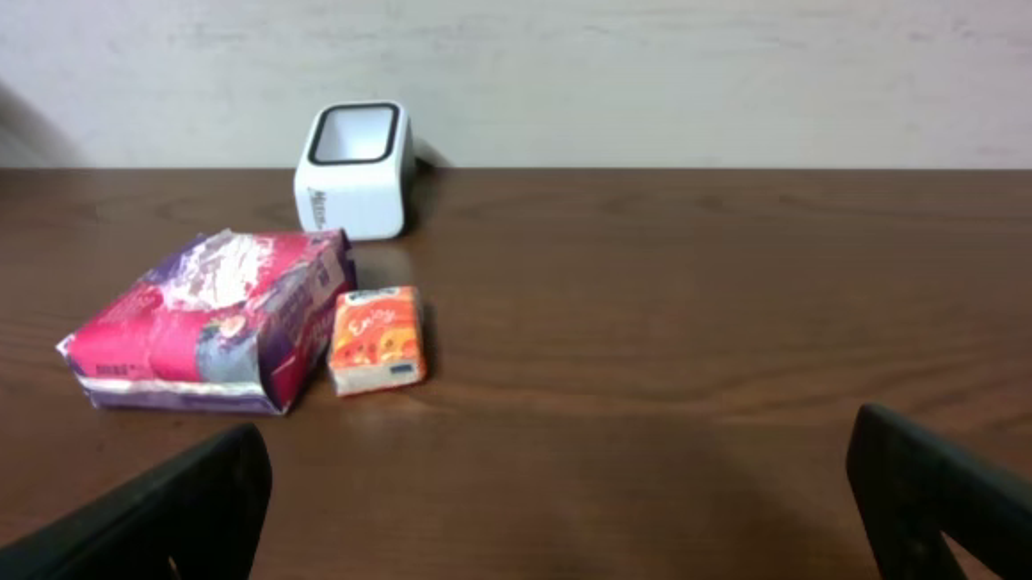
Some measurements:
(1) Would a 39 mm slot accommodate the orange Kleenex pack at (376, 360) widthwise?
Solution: no
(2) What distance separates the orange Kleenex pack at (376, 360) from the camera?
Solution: 32.2 cm
